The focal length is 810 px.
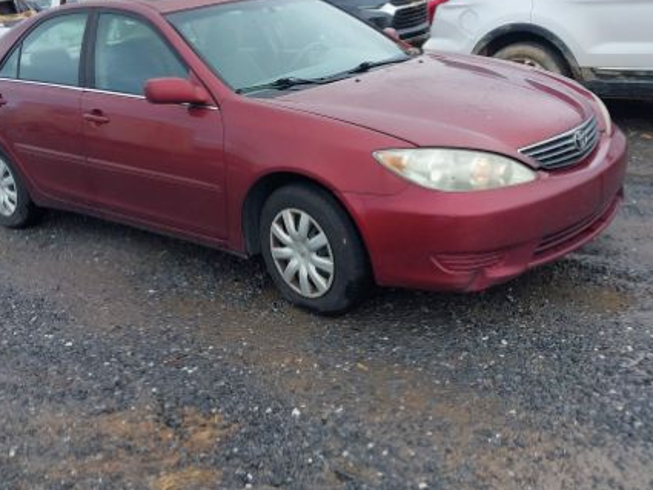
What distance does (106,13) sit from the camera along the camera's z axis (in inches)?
183

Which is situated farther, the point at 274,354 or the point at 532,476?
the point at 274,354

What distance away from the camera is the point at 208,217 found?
4.17 metres

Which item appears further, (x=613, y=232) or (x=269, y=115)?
(x=613, y=232)

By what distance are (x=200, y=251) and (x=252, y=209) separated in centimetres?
105

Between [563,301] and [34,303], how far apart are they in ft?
9.15

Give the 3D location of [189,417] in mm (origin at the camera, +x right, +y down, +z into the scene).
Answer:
(-545, 683, 3231)

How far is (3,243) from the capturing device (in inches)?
217

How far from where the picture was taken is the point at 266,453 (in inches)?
117

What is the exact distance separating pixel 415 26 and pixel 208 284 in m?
8.83

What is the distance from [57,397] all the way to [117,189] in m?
1.52

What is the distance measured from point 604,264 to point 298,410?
1971 millimetres

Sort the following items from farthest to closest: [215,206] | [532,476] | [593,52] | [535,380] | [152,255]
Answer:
1. [593,52]
2. [152,255]
3. [215,206]
4. [535,380]
5. [532,476]

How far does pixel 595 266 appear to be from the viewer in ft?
14.1

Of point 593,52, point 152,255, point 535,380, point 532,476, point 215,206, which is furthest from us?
point 593,52

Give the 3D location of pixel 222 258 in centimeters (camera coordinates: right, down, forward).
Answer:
(-62, 8, 478)

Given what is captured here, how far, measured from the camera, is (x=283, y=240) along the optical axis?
12.7ft

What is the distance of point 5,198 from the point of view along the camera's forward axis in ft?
18.4

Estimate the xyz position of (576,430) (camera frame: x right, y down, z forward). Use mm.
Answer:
(878, 652, 2957)

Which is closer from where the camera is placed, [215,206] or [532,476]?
[532,476]

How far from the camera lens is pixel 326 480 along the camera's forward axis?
2.80m

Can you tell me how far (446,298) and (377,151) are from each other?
93 cm

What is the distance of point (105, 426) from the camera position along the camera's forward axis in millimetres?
3210
